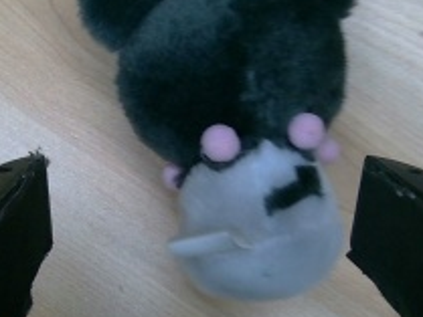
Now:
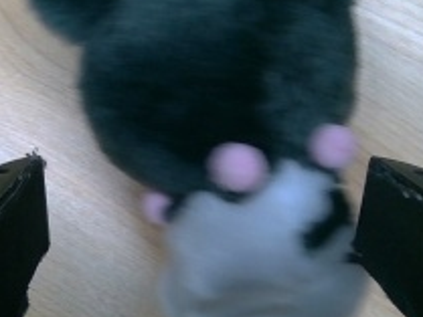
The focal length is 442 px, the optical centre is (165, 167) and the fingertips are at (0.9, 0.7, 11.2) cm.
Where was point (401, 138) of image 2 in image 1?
[392, 127]
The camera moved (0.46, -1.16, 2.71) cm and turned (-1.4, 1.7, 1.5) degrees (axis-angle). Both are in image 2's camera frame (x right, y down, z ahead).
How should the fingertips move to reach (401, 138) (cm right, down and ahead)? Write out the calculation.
In image 1: (392, 127)
Lens distortion: small
Corrected for the turn = (392, 127) rotated by (1.4, -1.7, -1.5) degrees = (375, 111)
Parallax in y = 111 - 138 = -27 px
Pixels from centre = 111 - 167 = -56 px
Depth = (focal length * move down - pixels from centre * move ahead) / parallax = (442 * (-1.16) - (-56) * 2.71) / (-27) = (-512.72 - (-151.76)) / (-27) = -360.96 / (-27) = 13.4 cm
Right of the camera = (x - centre x) * depth / focal length = (401 - 165) * 13.4 / 442 = 7.2 cm
Down from the camera = (y - centre y) * depth / focal length = (138 - 167) * 13.4 / 442 = -0.9 cm
Offset = (right, down, depth) - fingertips = (7.2, -0.9, 13.4) - (0.9, 0.7, 11.2) = (6.3, -1.6, 2.2) cm
Would closing now pinch that exact spot? no
